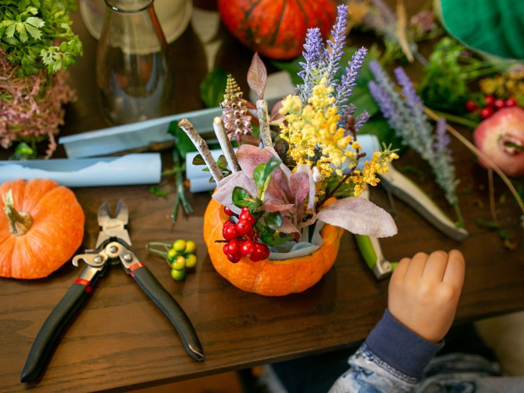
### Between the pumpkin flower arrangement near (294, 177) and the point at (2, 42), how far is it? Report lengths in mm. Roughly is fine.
300 mm

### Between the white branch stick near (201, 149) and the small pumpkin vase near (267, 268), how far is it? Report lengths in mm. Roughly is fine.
137 mm

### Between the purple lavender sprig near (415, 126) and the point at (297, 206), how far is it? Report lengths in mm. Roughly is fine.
289 mm

